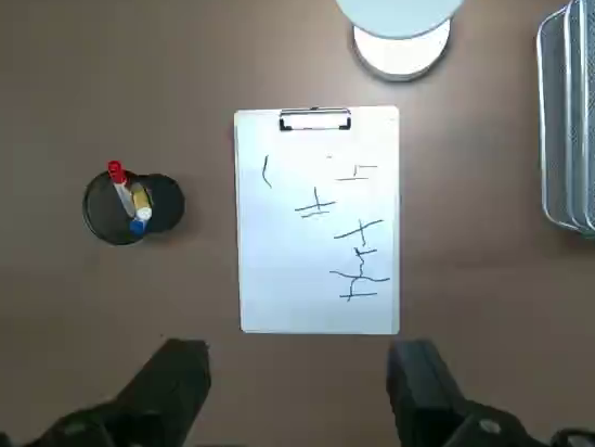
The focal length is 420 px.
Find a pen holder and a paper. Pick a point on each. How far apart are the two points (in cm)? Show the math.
Pen holder: pixel (106, 218), depth ≈ 52.6 cm
Paper: pixel (317, 191), depth ≈ 56.6 cm
Gap in the image plane ≈ 26.7 cm
Depth gap = 56.6 − 52.6 = 4.0 cm
Distance = √(gap in the image plane² + depth gap²) = √(26.7² + 4.0²) = 27.0 cm
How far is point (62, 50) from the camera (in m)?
0.578
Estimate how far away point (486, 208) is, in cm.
55.2
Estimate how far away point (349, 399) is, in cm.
59.0
